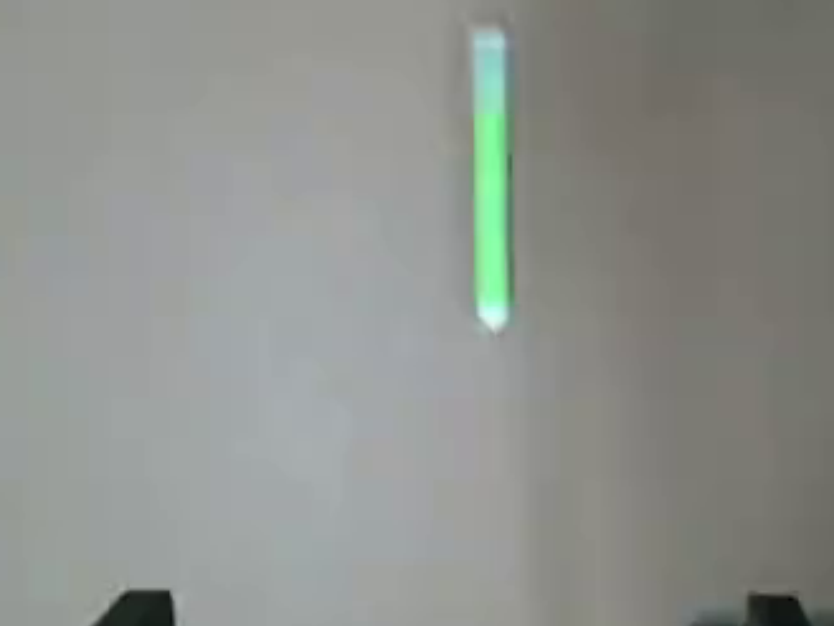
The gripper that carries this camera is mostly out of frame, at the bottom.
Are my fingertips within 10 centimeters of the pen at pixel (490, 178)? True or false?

False

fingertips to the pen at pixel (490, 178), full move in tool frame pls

1.0 centimeters left; 6.4 centimeters up; 29.9 centimeters forward

